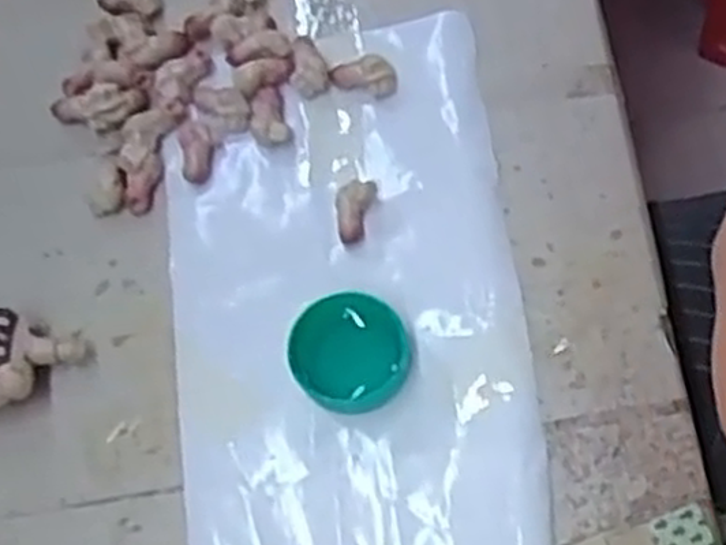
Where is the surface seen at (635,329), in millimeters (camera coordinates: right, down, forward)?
(77, 16, 282)

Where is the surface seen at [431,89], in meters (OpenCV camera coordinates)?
(0.022, -0.055, 0.319)

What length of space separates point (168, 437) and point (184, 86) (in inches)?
4.26

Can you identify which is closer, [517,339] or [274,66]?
[517,339]

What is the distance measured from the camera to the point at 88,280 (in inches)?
12.33

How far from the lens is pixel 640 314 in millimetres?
284

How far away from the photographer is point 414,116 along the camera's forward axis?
318mm

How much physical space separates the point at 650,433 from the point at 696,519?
0.087ft

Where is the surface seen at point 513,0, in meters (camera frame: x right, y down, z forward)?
(0.049, -0.085, 0.329)

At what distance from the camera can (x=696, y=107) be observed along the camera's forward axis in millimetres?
1110

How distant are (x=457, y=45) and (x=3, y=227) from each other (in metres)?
0.147

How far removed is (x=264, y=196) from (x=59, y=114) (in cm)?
6.9

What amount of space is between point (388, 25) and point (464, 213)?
0.070 metres

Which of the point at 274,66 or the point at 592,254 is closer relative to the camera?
the point at 592,254

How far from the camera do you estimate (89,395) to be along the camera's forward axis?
0.980 feet

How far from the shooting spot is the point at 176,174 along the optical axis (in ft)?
1.043

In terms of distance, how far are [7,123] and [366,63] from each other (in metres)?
0.113

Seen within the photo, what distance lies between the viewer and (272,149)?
0.317m

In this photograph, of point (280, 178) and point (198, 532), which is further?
point (280, 178)

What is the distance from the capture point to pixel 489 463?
272 millimetres

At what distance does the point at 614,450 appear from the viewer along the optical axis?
27.0cm
